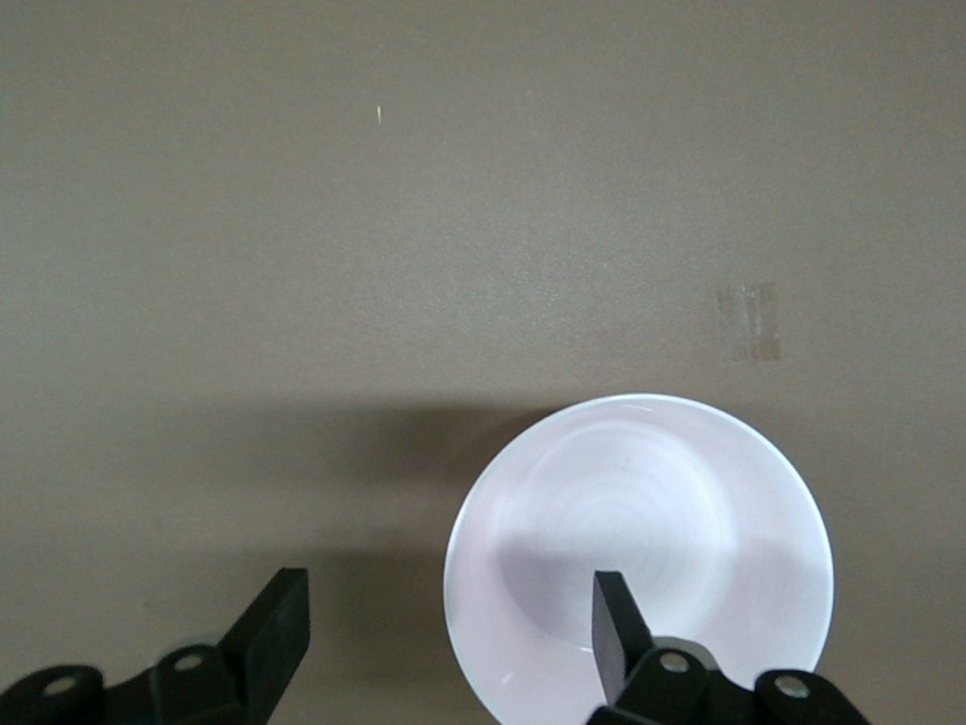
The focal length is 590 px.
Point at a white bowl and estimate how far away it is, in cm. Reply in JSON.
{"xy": [658, 490], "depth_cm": 22.0}
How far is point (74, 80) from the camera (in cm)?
21.7
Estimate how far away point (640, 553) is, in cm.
22.1
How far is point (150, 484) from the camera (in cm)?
22.2
